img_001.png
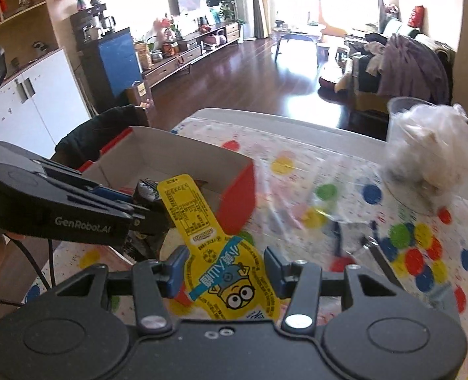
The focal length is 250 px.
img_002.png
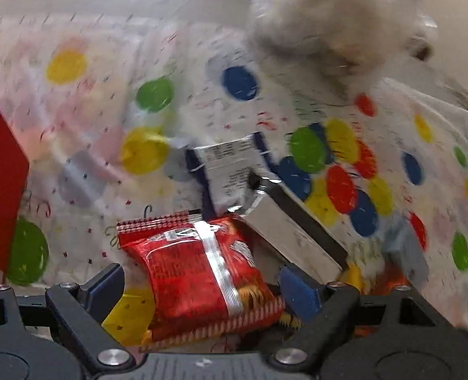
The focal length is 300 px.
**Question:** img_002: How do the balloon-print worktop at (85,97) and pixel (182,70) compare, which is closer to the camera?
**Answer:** balloon-print worktop at (85,97)

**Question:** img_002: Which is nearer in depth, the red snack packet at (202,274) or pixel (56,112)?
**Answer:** red snack packet at (202,274)

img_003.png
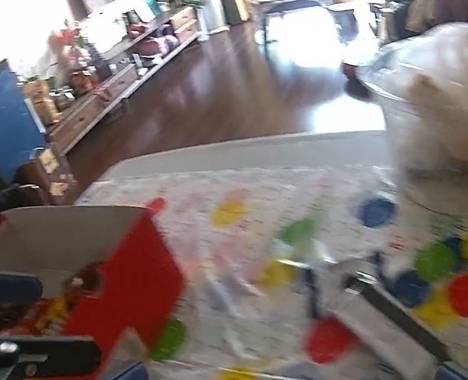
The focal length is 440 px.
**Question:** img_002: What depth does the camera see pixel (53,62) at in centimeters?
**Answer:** 26

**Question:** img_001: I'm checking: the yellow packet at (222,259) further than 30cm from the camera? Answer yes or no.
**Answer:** no

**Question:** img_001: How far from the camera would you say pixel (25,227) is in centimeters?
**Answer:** 8

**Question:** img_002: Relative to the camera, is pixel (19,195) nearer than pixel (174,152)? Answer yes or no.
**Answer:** yes

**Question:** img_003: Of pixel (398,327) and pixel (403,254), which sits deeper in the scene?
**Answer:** pixel (403,254)

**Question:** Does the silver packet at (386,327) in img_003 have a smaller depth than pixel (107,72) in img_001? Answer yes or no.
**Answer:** yes

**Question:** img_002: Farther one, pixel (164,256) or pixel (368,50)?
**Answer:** pixel (368,50)

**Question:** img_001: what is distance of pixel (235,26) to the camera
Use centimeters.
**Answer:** 359

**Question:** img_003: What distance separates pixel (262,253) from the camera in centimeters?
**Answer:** 49

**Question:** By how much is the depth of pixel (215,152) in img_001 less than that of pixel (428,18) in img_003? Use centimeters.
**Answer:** 124

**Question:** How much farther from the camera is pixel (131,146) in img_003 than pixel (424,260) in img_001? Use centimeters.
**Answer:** 260

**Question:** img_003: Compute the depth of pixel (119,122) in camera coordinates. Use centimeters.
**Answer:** 337

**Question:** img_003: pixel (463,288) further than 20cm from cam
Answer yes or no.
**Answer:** yes

